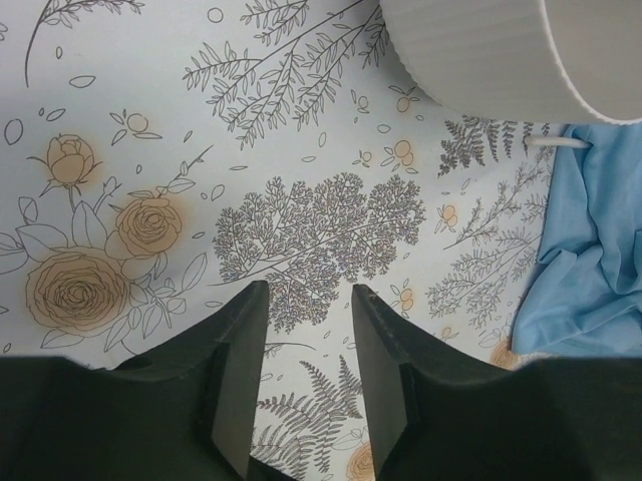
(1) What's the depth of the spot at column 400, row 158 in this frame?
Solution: Somewhere near 22.7 cm.
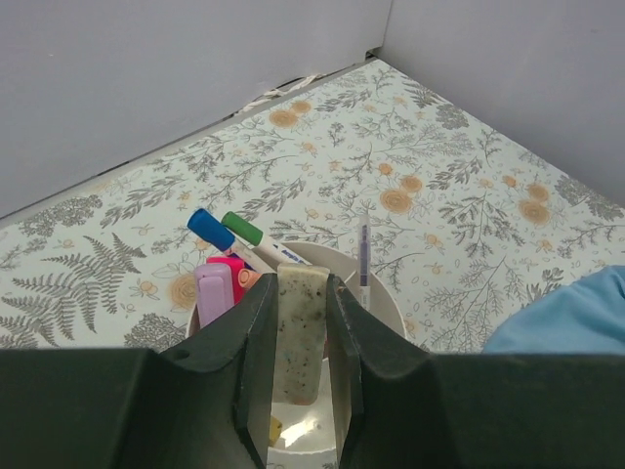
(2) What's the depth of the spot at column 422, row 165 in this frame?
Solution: Somewhere near 51.4 cm.
